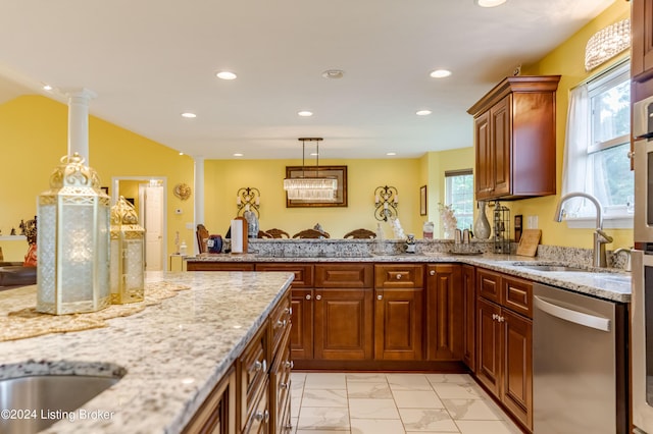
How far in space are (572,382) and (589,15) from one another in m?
2.11

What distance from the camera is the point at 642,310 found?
123cm

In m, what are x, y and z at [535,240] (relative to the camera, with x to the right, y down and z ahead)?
(1.61, 0.18, 2.95)

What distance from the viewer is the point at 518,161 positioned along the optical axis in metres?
2.74

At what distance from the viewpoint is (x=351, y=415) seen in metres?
2.40

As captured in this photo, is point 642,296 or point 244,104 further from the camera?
point 244,104

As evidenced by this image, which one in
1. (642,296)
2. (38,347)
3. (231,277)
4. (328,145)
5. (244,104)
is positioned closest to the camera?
(38,347)

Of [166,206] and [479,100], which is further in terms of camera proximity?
[166,206]

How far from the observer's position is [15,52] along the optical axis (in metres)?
2.78

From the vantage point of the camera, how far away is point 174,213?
7336mm

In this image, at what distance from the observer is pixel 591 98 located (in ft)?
8.14

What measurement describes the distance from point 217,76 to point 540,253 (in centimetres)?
294

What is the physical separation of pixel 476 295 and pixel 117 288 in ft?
7.81

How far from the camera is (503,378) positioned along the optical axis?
7.57 feet

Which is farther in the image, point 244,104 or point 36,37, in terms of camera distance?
point 244,104

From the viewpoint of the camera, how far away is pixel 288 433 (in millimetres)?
1911

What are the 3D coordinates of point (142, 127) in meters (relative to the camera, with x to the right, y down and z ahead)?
(-2.35, -1.14, 4.88)

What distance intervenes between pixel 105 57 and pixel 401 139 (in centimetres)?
393

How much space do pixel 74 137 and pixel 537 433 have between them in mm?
4147

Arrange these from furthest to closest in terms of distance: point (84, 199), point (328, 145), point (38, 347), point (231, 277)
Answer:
point (328, 145), point (231, 277), point (84, 199), point (38, 347)

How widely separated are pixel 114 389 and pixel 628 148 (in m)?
2.71

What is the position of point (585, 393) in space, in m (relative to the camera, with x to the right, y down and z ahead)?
(1.04, 0.71, 1.54)

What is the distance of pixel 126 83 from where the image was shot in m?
3.34
